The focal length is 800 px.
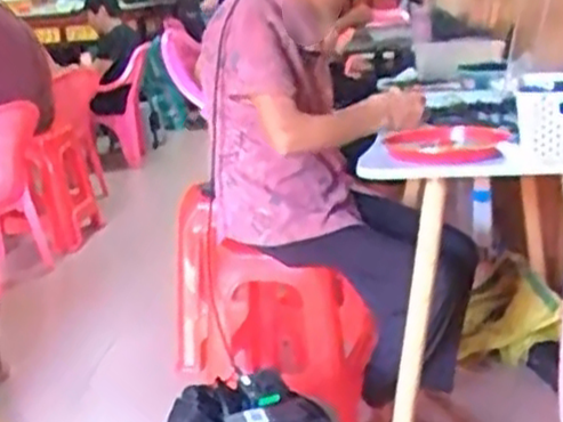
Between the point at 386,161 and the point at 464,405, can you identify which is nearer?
the point at 386,161

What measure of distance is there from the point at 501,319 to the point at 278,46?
1.18m

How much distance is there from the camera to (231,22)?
162.8 centimetres

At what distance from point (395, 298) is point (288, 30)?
0.60m

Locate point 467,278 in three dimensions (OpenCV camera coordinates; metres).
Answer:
(0.432, 0.158, 1.859)

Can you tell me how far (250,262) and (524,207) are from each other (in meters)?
0.90

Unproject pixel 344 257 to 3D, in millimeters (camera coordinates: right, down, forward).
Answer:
(138, 102, 1770)

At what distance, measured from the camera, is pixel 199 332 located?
217.9cm

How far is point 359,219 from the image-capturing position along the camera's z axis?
1778 millimetres

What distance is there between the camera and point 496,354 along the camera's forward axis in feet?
7.44

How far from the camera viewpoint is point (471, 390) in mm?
2074

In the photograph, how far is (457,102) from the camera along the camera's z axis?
201.8 cm

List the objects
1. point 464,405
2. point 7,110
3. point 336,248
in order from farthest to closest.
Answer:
point 7,110 → point 464,405 → point 336,248

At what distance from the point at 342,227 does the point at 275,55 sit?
0.42m

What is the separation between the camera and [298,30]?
1.60 m

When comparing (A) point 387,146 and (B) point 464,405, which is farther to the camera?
(B) point 464,405

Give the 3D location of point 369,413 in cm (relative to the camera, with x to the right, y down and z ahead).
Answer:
(21.2, 48.8, 193.3)

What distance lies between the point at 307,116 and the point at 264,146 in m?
0.11

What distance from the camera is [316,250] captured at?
181.1cm

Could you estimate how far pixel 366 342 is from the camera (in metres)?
1.95

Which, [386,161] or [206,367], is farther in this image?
[206,367]

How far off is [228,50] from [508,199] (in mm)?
1058

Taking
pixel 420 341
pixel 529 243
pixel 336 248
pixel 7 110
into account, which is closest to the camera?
pixel 420 341
